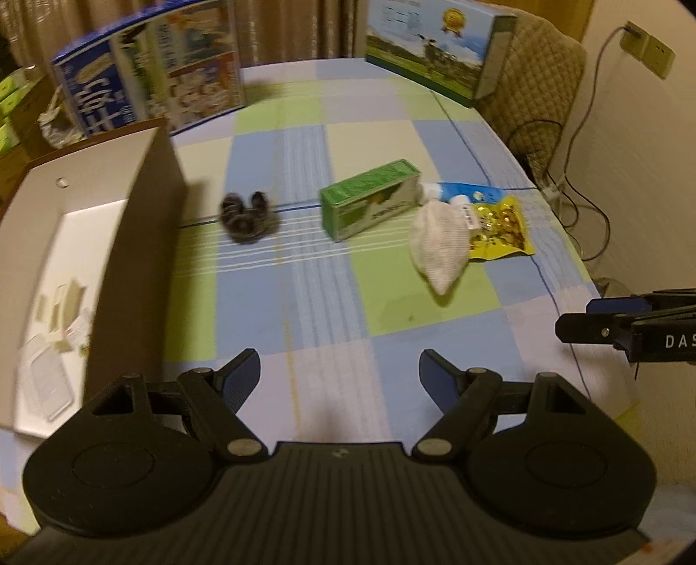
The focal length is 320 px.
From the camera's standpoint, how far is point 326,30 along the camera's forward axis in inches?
43.44

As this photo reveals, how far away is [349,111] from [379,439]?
461 millimetres

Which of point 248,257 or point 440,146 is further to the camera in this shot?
point 440,146

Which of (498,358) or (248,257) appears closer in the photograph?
(498,358)

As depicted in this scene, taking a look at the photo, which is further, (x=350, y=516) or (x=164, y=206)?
(x=164, y=206)

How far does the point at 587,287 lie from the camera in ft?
1.031

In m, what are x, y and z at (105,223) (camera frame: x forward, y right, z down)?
(0.343, -0.314, -0.068)

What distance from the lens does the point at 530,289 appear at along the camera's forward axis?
1.023ft

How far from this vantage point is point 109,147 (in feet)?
0.950

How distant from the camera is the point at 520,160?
0.809m

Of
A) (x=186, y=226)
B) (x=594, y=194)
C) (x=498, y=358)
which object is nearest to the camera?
(x=498, y=358)

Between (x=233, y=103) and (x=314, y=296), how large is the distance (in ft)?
1.214

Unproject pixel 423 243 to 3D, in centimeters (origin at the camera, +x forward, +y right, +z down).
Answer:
(27.7, 7.2, -2.7)

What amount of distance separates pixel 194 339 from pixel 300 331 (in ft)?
0.329

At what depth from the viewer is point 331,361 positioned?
0.269 m

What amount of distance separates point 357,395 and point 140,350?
0.598 ft

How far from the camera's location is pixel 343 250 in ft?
1.093

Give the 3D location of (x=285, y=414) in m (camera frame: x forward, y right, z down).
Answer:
(0.243, -0.046, 0.114)

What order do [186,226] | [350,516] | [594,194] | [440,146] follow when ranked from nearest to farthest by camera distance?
[350,516]
[186,226]
[440,146]
[594,194]

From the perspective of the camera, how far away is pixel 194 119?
0.437 m

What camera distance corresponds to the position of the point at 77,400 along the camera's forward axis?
22.5cm

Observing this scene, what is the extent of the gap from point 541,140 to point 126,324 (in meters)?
1.015

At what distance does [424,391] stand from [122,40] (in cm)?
53.9
